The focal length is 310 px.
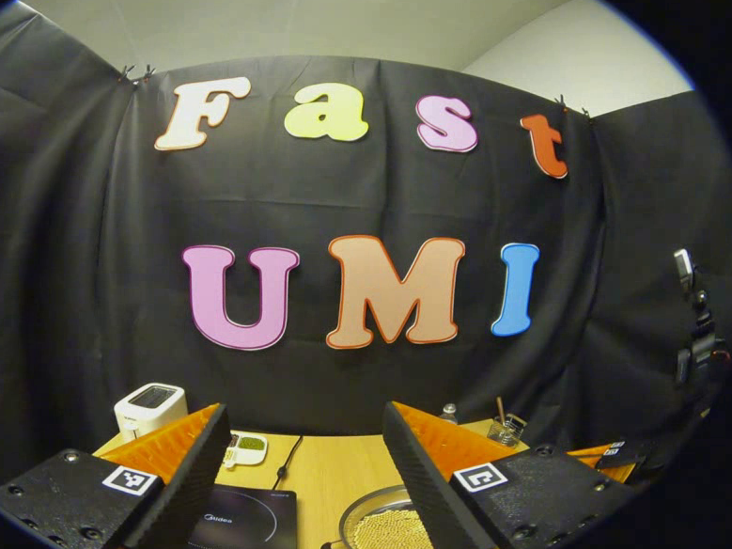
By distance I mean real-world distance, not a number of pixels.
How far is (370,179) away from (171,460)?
0.727m

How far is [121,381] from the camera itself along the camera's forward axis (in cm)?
65.6

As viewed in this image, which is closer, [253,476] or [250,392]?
[253,476]

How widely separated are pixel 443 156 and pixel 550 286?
0.530 m

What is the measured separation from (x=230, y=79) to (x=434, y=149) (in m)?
0.663

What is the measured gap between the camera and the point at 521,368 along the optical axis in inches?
31.45

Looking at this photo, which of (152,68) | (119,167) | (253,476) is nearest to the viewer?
(253,476)

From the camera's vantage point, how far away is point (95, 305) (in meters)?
0.628

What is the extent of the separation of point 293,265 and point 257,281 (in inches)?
3.98

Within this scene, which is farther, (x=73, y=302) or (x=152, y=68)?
(x=152, y=68)

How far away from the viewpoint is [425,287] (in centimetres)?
73.0

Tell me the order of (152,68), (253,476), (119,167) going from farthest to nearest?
(152,68) > (119,167) > (253,476)

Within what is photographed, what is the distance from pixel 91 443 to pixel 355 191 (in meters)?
1.254

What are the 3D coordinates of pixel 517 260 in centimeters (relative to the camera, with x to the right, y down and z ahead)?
(42.7, -4.0, 76.4)

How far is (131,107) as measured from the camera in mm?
626

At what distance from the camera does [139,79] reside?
2.056 feet

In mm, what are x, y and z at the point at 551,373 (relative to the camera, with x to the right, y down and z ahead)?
(654, 373, 832)

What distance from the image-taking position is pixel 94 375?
601 mm

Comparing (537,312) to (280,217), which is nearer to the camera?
(280,217)

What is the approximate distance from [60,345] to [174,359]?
0.379m

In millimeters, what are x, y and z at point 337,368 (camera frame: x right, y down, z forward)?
(-65, 272, 733)

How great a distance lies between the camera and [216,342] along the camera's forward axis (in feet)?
2.272

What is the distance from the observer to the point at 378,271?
0.709 m
